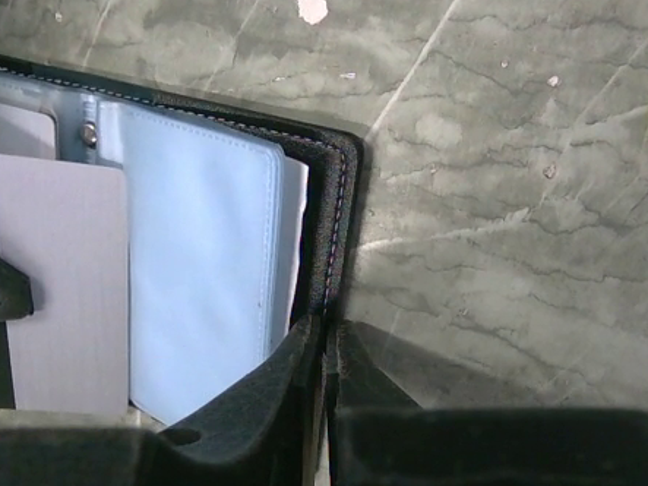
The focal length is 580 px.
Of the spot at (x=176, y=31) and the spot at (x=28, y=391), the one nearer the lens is the spot at (x=176, y=31).
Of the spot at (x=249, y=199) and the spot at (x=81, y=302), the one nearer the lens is the spot at (x=249, y=199).
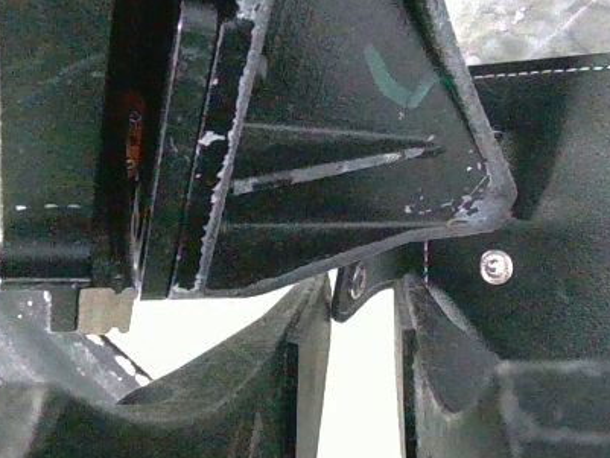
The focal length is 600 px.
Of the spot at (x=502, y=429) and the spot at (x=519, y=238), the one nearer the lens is the spot at (x=502, y=429).
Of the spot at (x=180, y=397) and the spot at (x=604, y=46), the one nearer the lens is the spot at (x=180, y=397).
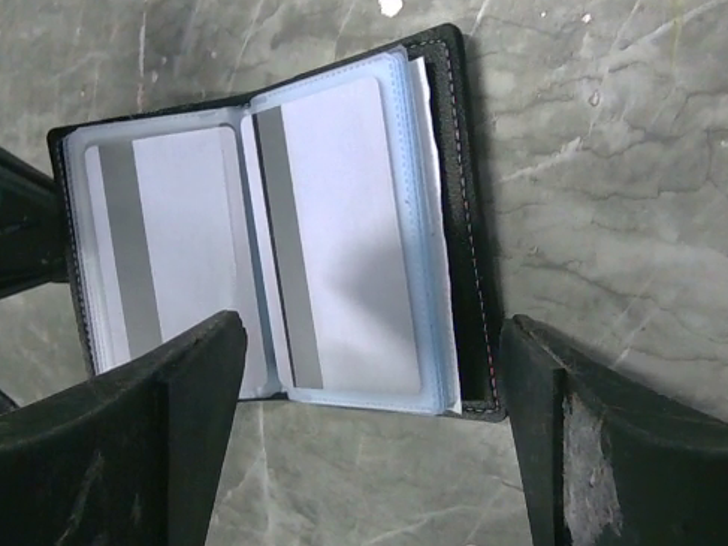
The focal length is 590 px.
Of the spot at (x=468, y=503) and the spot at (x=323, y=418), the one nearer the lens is the spot at (x=468, y=503).
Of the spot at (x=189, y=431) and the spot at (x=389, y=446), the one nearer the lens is the spot at (x=189, y=431).
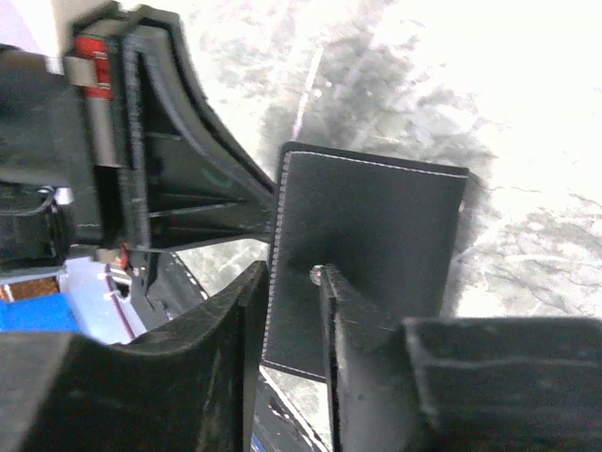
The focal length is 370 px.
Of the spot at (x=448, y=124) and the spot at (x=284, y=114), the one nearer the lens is the spot at (x=448, y=124).
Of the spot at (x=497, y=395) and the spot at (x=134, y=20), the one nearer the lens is the spot at (x=497, y=395).
